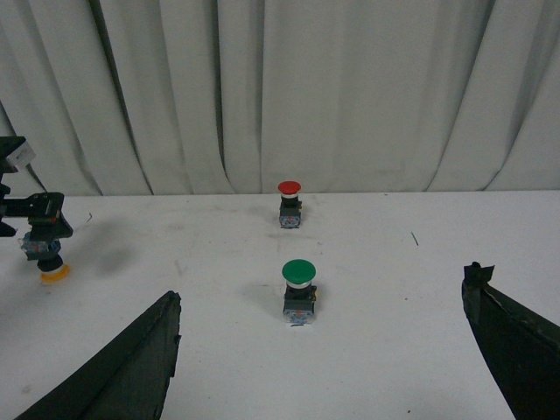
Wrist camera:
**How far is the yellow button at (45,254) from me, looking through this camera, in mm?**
Close to 464 mm.

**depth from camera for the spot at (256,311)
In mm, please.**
Depth: 441 mm.

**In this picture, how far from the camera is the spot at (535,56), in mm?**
536 mm from the camera.

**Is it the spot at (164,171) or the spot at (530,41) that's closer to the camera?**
The closer one is the spot at (530,41).

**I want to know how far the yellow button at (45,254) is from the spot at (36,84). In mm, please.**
Looks like 312 mm.

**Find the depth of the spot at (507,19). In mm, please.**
About 499 mm from the camera.

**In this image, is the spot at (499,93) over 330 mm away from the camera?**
Yep.

